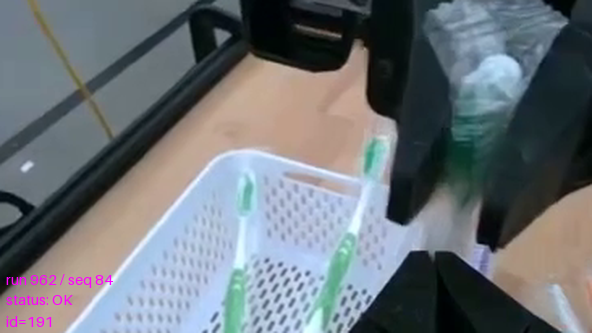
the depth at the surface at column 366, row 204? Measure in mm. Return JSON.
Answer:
{"estimate_mm": 333}
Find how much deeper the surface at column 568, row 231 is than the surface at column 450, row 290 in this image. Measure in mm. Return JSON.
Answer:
{"estimate_mm": 317}
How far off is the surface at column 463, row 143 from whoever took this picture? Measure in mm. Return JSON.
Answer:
{"estimate_mm": 103}
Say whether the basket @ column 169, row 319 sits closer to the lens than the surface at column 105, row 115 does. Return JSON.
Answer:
{"estimate": true}
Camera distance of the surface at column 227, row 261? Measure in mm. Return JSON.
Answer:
{"estimate_mm": 378}
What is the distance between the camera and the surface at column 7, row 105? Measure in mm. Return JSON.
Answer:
{"estimate_mm": 1981}
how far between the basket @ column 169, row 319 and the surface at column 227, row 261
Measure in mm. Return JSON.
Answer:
{"estimate_mm": 57}
